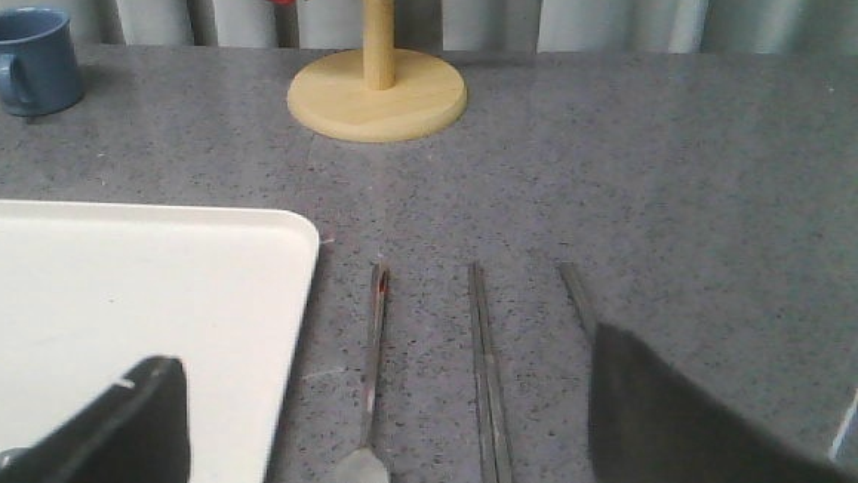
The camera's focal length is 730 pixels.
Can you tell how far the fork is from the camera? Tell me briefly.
31.9cm, roughly.

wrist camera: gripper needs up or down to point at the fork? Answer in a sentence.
Go down.

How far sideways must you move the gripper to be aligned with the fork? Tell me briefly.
Approximately 1.2cm left.

